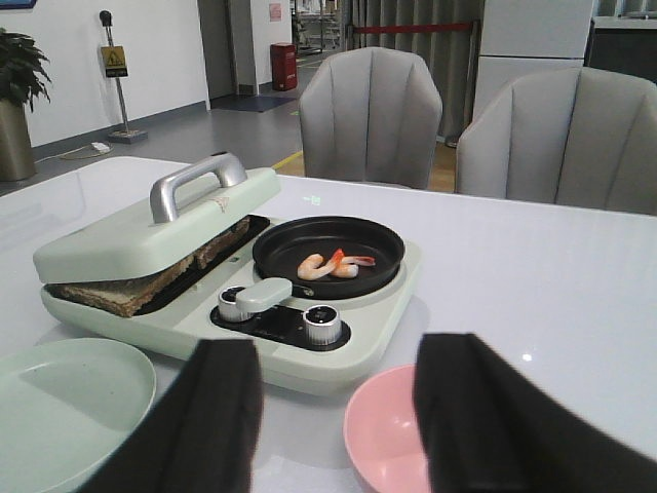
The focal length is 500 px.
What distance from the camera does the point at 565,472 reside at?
0.066 meters

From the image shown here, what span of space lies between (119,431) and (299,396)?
0.488 ft

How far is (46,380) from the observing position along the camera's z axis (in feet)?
1.542

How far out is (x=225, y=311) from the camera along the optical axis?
45.0cm

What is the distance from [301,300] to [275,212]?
38.3 cm

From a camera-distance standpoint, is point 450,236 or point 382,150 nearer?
point 450,236

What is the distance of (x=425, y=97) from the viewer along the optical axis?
1.681 metres

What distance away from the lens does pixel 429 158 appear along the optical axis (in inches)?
67.93

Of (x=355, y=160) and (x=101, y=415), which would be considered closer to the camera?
(x=101, y=415)

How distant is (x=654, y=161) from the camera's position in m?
1.088

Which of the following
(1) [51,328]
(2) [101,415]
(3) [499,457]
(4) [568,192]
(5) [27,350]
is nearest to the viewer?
(3) [499,457]

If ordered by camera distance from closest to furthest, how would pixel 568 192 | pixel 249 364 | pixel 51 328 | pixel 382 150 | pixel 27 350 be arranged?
1. pixel 249 364
2. pixel 27 350
3. pixel 51 328
4. pixel 568 192
5. pixel 382 150

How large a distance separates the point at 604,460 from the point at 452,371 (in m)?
0.034

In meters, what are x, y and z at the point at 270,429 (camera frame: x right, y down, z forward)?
(-0.046, 0.161, 0.418)

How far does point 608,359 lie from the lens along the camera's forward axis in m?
0.492

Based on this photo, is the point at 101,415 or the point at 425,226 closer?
the point at 101,415

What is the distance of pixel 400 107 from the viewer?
176.2cm

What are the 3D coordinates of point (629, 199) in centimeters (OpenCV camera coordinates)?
(68.1, -7.8, 114.2)

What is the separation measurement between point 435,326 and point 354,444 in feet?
0.734

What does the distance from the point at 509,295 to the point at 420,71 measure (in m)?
1.298

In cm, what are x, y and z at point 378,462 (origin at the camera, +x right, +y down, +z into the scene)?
(3.7, 16.2, 36.1)

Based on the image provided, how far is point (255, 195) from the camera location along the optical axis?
578 millimetres
